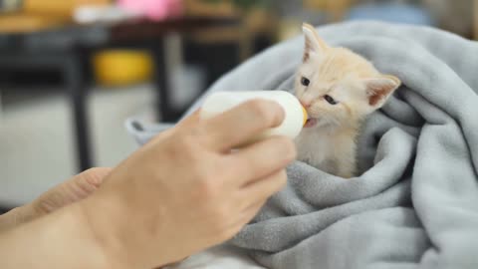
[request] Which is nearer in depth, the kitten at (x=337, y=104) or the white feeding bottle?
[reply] The white feeding bottle.
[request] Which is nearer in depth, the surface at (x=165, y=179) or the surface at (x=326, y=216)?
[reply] The surface at (x=165, y=179).
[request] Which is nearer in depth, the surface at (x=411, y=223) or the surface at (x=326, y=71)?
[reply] The surface at (x=411, y=223).
